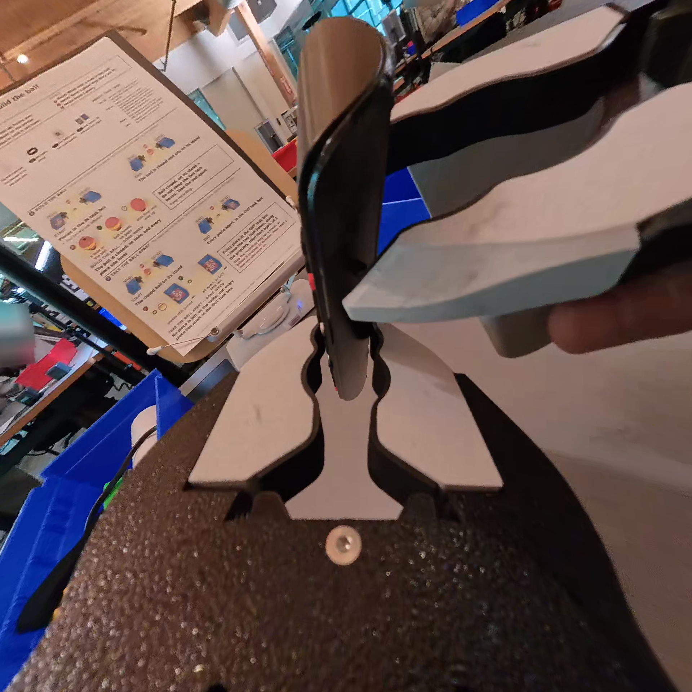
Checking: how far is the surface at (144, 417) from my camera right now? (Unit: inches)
approx. 16.8 in
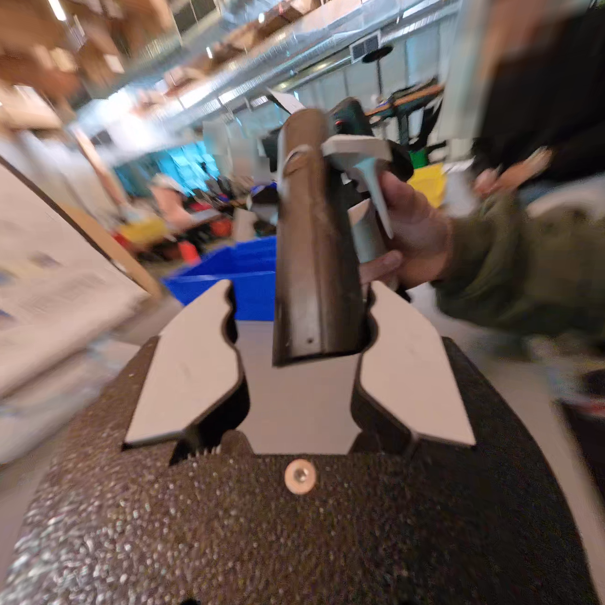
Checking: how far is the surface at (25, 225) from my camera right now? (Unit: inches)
approx. 15.0 in
